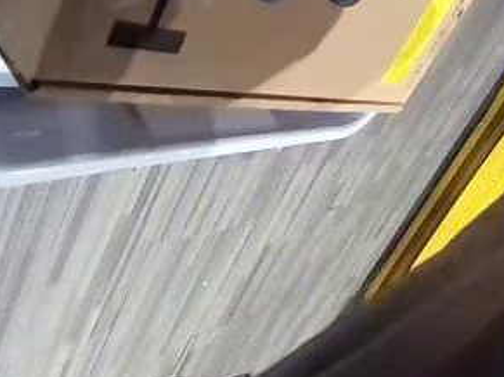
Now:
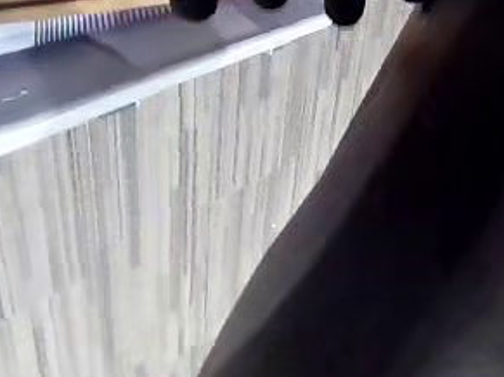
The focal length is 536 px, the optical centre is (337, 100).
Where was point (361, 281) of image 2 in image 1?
out of view
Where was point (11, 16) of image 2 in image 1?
[68, 95]
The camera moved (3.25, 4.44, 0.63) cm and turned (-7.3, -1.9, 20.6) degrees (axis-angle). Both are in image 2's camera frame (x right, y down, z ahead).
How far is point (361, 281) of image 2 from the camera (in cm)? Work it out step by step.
Same point in image 1: out of view, so can't triangulate
Depth ≈ 9.2 cm
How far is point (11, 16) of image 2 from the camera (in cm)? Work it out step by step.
Same point in image 1: (68, 95)
Lens distortion: small
Without the rotation = (68, 95) rotated by (7.3, 1.9, -20.6) degrees = (93, 119)
Parallax in y = 119 − 16 = 103 px
Pixels from centre = 119 − 100 = 19 px
Depth = (focal length × move down − pixels from centre × move ahead) / parallax = (536 × 4.44 − 19 × 0.63) / 103 = (2379.84 − 11.97) / 103 = 2367.87 / 103 = 23.0 cm
